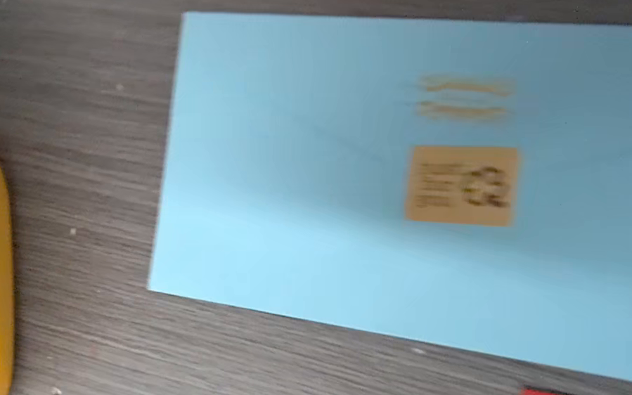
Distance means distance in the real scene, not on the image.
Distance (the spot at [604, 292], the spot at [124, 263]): 7.1 inches
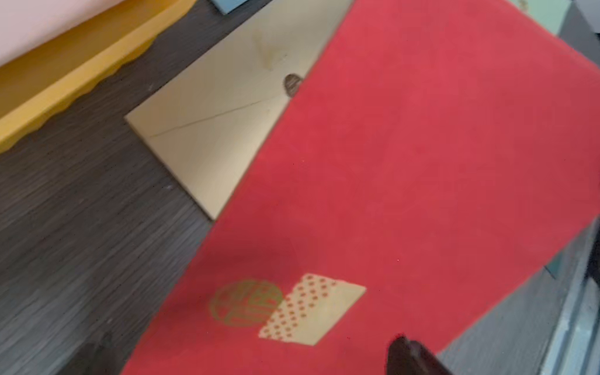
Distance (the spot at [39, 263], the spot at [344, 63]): 6.6 inches
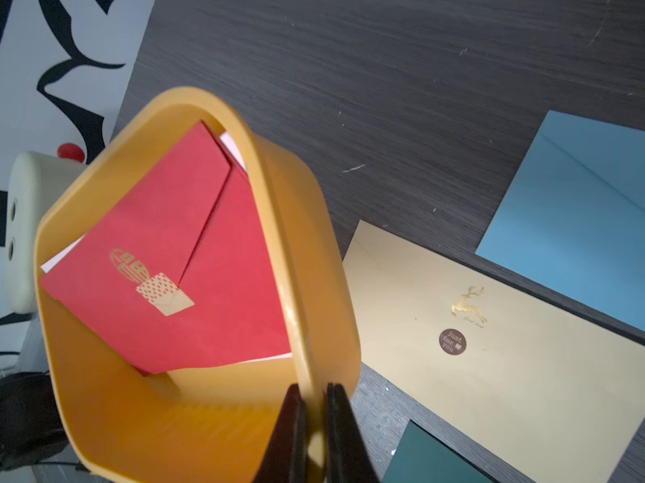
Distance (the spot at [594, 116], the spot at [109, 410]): 15.4 inches
